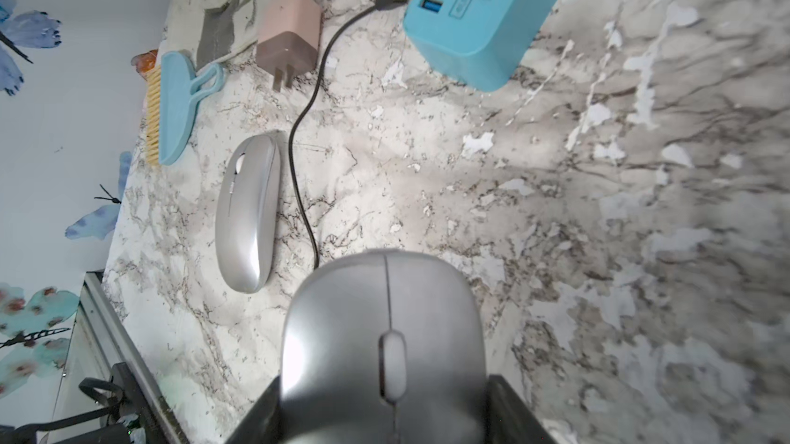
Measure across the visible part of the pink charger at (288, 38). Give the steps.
Physical span ≈ 4.5 cm
Edges: (257, 35), (319, 42)
Span in pixels = √((319 - 257)² + (42 - 35)²) = 62 px
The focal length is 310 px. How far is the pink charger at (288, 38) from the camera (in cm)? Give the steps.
Distance = focal length × physical span / span in pixels = 310 × 4.5 / 62 = 22.5 cm
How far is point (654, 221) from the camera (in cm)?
11.1
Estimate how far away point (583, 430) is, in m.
0.116
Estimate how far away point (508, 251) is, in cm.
13.8
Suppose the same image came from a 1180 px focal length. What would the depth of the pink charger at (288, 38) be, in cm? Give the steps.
Distance = focal length × physical span / span in pixels = 1180 × 4.5 / 62 = 85.6 cm
